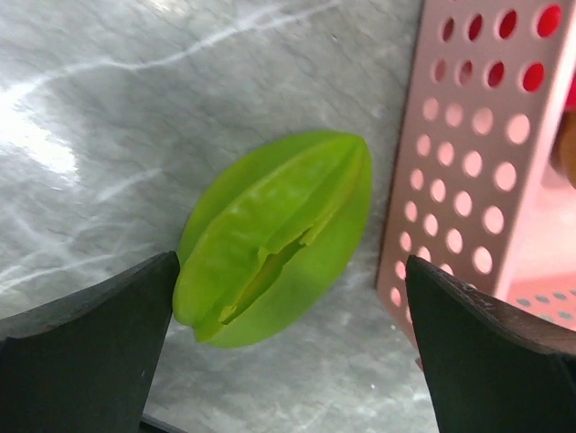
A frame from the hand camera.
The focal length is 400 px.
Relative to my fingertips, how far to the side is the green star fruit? 0.004m left
